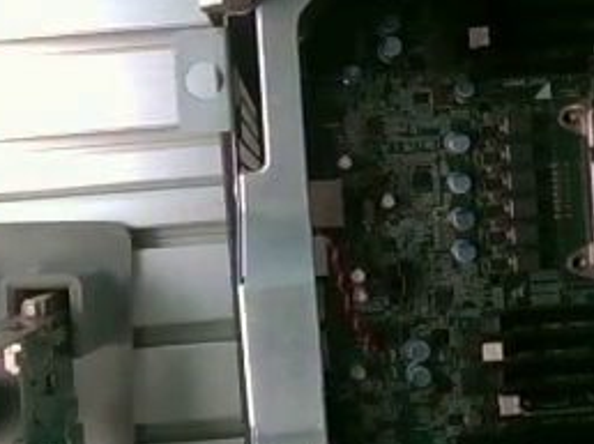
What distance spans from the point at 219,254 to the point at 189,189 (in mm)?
28

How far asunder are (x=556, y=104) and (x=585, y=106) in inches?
0.44

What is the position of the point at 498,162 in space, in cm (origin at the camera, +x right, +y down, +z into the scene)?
(7.7, -2.3, 34.3)

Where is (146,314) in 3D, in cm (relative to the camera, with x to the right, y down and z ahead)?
(-6.1, 3.7, 36.8)

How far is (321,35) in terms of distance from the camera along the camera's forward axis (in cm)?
34.5

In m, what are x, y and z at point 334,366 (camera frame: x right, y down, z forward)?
(0.014, 0.054, 0.339)

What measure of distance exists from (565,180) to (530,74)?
4.2 cm

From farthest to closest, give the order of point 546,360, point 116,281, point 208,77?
point 116,281
point 546,360
point 208,77

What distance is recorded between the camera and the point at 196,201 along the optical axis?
0.367 metres

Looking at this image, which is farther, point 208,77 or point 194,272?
point 194,272

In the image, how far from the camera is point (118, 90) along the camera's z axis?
368mm

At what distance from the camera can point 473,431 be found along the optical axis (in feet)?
1.128

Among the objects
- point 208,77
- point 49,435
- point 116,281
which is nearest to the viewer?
point 208,77

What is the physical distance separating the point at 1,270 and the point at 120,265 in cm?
4.8

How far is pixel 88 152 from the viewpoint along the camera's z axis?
1.210 ft

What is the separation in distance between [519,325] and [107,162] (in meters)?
0.175

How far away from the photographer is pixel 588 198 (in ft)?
1.119

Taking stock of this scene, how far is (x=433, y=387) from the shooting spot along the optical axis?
0.344m

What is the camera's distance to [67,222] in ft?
1.196

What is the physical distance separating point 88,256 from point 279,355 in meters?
0.185

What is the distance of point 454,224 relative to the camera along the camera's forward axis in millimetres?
337

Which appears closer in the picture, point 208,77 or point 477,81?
point 208,77

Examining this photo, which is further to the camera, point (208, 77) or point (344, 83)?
point (344, 83)
